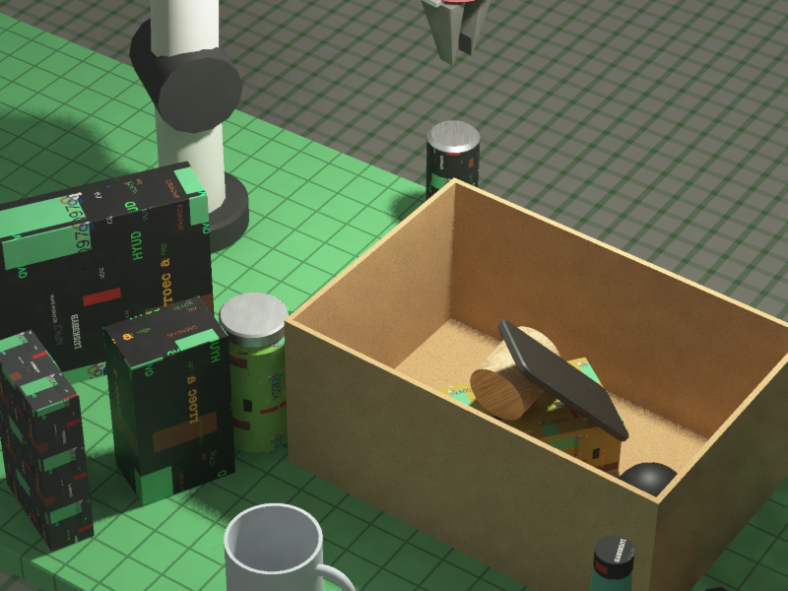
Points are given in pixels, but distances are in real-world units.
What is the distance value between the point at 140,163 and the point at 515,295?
1.633 ft

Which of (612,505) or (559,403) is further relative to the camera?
(559,403)

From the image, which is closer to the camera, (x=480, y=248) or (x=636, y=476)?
(x=636, y=476)

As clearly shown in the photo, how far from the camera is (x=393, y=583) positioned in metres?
1.96

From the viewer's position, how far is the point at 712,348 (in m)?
2.04

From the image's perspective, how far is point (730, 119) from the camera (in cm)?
371.0

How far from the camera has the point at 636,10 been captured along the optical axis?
396.4 centimetres

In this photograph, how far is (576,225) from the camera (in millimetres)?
3489

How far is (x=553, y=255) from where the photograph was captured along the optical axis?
6.887 ft

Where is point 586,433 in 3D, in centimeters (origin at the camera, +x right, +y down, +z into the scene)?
(17.3, 12.4, 202.2)

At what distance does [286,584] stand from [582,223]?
172.9 cm

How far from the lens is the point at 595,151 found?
11.938 ft

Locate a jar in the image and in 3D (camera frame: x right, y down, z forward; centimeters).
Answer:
(257,369), at (-12.2, 6.6, 201.4)

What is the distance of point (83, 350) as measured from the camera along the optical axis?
7.012 ft

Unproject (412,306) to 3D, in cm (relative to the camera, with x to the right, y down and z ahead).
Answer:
(1.7, 1.1, 215.3)

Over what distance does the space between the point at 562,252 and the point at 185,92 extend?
15.90 inches

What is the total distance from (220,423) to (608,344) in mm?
376
